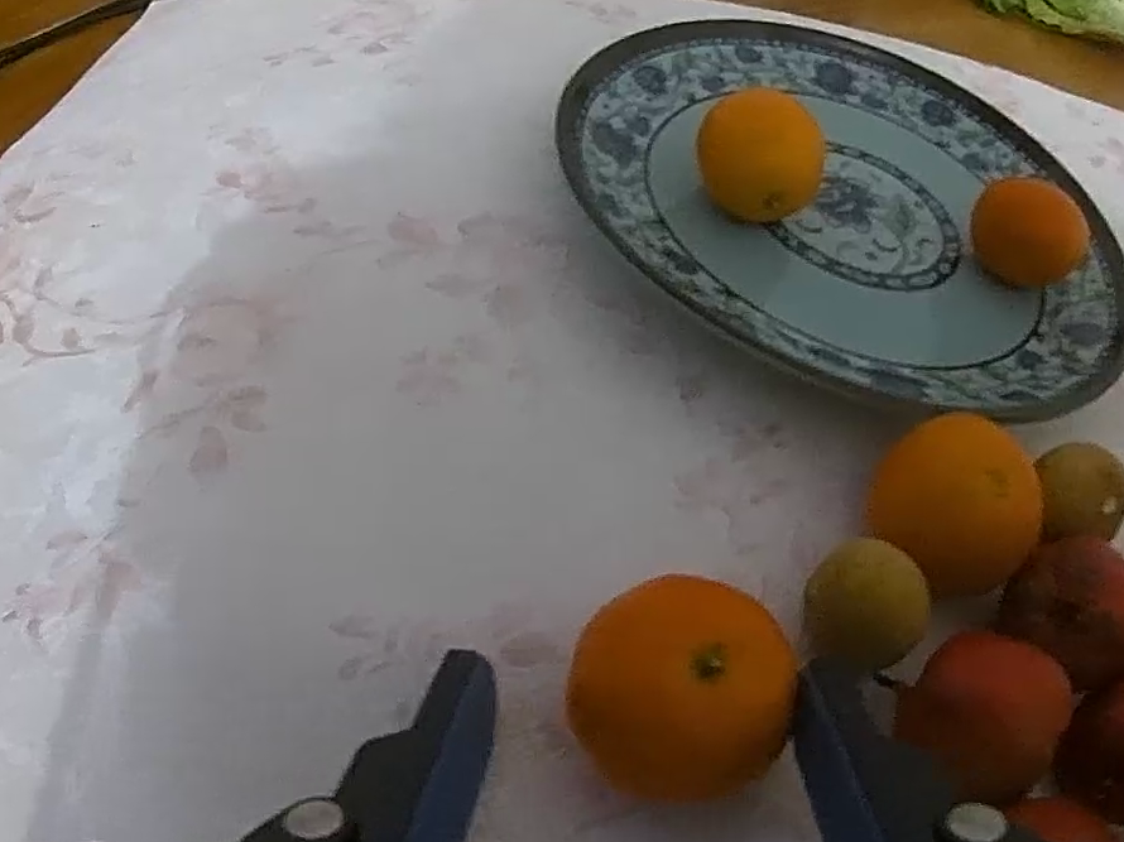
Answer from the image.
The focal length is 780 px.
Query: Suppose the image is mirrored across its vertical midline. Is the red apple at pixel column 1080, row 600 then right or left of centre?
Result: left
Query: To get the red apple out of the picture by the longest sideways route, do I slide it left or right?
Result: left
